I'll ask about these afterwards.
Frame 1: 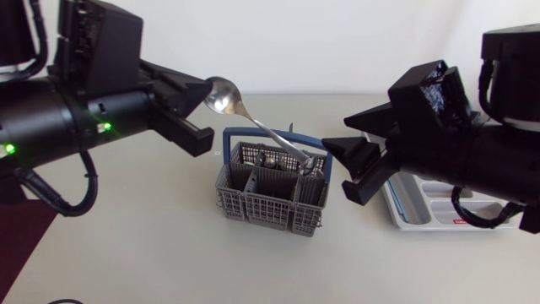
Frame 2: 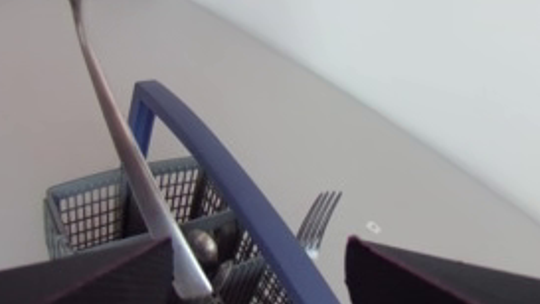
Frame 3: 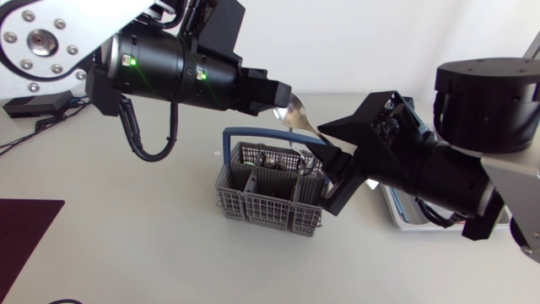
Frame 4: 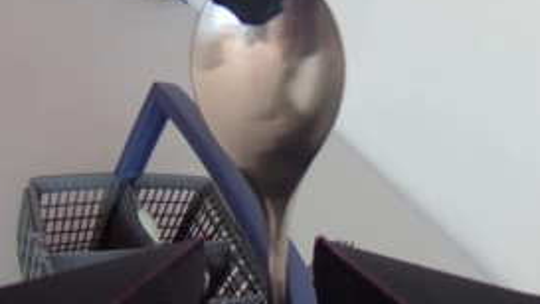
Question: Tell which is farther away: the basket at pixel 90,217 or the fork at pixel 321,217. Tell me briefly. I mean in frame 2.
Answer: the basket

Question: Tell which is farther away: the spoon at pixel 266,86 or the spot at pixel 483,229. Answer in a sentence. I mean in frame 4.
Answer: The spot at pixel 483,229 is farther.

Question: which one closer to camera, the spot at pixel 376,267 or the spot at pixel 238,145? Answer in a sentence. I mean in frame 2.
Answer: The spot at pixel 376,267 is nearer.

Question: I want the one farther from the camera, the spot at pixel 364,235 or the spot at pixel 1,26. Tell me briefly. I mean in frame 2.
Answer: Farther: the spot at pixel 1,26

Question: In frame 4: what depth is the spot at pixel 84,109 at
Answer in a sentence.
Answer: I'd estimate 55cm.

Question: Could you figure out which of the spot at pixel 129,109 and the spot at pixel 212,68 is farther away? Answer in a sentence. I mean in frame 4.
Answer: The spot at pixel 129,109 is deeper.

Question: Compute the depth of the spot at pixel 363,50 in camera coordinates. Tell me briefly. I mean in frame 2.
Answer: 79cm.

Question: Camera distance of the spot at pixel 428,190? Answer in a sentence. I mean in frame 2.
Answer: The depth is 66cm.

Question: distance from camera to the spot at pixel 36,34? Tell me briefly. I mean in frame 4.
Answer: Estimated at 63cm.

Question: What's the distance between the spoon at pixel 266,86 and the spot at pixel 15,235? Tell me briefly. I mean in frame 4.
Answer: Around 35cm.

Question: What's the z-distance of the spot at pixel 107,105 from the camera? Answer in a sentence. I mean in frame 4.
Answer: I'd say 58cm.

